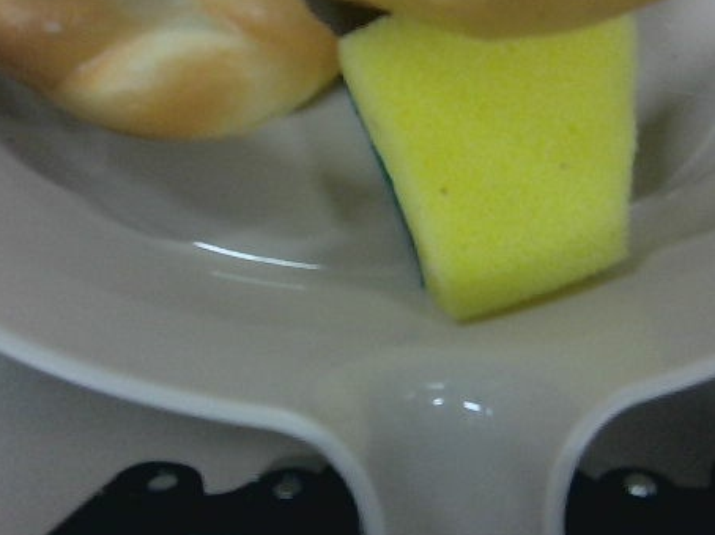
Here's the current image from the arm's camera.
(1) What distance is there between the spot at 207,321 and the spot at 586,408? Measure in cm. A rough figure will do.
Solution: about 8 centimeters
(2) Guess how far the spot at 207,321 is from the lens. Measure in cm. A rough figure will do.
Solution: about 15 centimeters
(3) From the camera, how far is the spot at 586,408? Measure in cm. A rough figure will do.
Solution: about 12 centimeters
